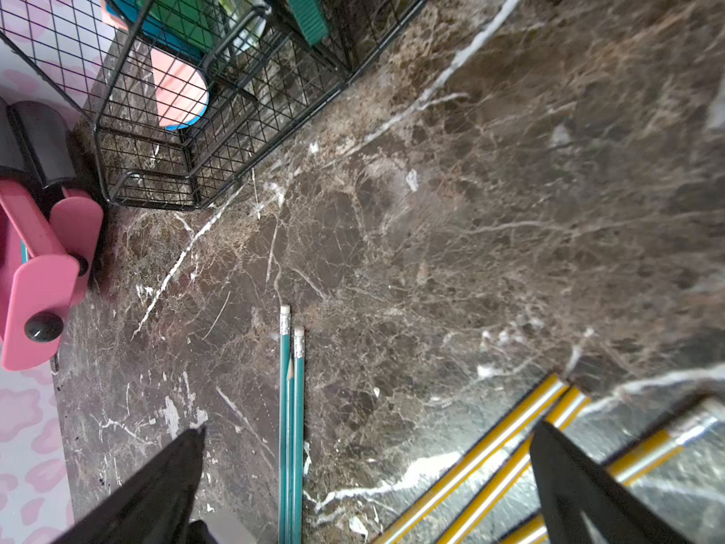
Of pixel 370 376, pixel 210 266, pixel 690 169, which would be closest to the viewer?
pixel 690 169

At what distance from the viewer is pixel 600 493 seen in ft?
0.211

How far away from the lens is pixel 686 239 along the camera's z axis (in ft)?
0.388

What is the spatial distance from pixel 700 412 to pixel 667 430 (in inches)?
0.48

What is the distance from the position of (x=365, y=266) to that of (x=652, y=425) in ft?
0.469

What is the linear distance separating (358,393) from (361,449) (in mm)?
34

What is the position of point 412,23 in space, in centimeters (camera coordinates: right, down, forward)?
(2.6, -12.6, 16.8)

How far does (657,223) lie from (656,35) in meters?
0.066

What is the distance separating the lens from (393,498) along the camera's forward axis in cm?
18.8

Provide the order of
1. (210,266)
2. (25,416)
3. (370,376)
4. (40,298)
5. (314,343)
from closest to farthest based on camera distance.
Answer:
(370,376)
(314,343)
(210,266)
(40,298)
(25,416)

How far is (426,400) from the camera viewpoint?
174mm

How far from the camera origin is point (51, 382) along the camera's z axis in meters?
0.611

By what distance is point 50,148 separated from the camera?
37.8cm

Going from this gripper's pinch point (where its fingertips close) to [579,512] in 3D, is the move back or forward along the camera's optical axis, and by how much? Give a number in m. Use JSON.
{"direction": "back", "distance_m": 0.025}

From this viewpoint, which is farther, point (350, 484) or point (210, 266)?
point (210, 266)

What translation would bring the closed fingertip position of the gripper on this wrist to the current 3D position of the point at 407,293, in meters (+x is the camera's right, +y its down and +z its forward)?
(0.024, -0.040, 0.082)

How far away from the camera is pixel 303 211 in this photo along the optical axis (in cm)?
21.5

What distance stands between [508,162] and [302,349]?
16.7cm

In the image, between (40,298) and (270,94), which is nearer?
(270,94)

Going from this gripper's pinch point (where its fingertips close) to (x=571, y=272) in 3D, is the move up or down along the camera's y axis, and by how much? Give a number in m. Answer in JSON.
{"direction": "up", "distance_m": 0.051}

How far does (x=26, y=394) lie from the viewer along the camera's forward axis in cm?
57.9

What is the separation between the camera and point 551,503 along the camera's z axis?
8.0cm

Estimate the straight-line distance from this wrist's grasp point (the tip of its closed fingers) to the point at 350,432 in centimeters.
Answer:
11.9

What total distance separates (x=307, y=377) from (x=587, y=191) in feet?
0.626

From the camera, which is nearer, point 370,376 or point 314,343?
point 370,376

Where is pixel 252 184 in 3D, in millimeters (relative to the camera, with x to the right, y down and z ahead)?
(-89, -66, 242)

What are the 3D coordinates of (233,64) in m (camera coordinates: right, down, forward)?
(-0.102, -0.152, 0.235)
